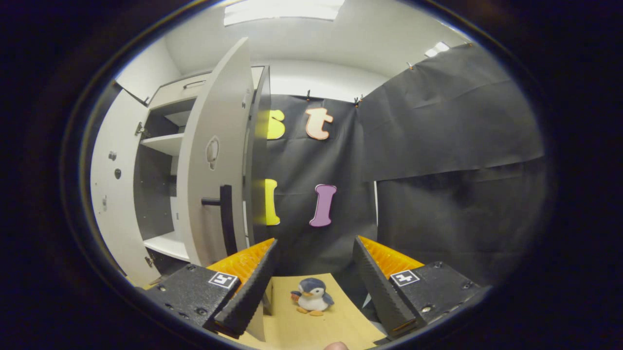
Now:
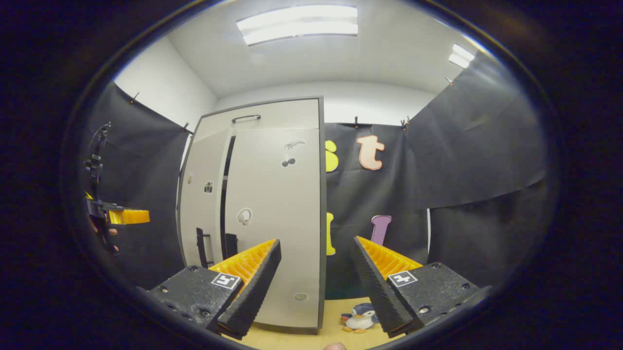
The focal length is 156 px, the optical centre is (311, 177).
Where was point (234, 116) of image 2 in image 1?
[186, 83]
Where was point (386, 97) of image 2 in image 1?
[347, 78]
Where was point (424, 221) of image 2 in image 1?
[370, 194]
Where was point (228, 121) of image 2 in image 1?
[180, 88]
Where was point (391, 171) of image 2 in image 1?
[337, 142]
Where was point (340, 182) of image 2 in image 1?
[285, 149]
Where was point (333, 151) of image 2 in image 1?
[280, 120]
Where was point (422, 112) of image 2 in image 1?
[376, 91]
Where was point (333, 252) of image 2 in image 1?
[277, 221]
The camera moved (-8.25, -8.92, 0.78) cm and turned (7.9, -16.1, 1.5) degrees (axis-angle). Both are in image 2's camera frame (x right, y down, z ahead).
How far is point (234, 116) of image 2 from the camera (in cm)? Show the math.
Same point in image 1: (186, 83)
Lens distortion: too large to triangulate
Estimated depth ≈ 52.2 cm
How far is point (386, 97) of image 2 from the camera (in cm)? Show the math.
Same point in image 1: (347, 78)
Lens distortion: too large to triangulate
Estimated depth ≈ 154.4 cm
